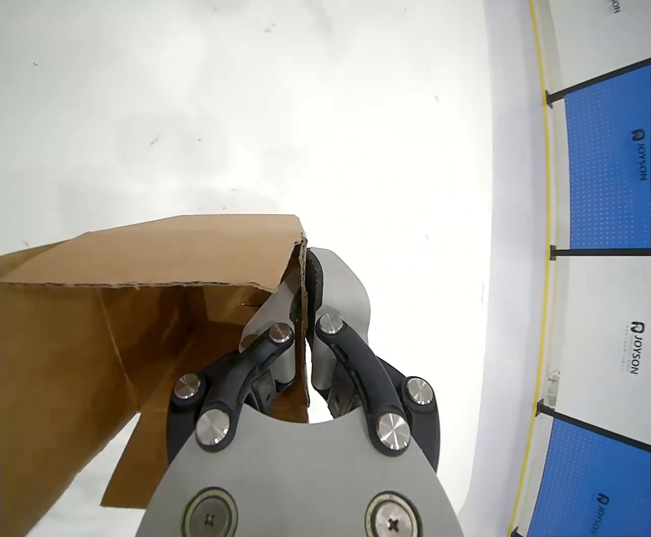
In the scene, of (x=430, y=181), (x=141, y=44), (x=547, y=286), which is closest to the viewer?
(x=141, y=44)

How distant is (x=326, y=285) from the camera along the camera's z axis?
0.10 m

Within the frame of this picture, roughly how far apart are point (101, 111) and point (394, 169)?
0.26m

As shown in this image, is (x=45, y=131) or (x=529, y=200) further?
(x=529, y=200)

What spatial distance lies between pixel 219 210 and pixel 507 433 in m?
2.65

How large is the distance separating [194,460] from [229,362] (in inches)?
1.12

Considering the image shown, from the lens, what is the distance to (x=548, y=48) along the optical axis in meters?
1.95

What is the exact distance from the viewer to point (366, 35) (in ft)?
0.83

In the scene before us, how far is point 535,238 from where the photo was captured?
1897 millimetres

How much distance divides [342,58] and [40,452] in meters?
0.34

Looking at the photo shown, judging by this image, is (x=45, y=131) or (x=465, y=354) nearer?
(x=45, y=131)

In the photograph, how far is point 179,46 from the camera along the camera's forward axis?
176 mm

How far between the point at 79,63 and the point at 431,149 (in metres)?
0.34

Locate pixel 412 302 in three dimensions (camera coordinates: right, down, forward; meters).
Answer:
(0.122, 0.047, 0.285)

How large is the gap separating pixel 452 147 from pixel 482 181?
0.263ft

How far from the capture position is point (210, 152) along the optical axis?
187mm

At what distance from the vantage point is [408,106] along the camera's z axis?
11.07 inches

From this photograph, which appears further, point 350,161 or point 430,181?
point 430,181

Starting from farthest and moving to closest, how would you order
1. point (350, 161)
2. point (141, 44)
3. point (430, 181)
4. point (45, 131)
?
1. point (430, 181)
2. point (350, 161)
3. point (141, 44)
4. point (45, 131)

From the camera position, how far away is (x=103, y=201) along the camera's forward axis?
158mm

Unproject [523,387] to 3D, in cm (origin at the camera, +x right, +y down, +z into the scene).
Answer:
(175.7, 100.8, 185.3)

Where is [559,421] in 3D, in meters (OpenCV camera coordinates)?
(2.282, 1.427, 1.967)

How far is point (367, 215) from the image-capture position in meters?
0.25
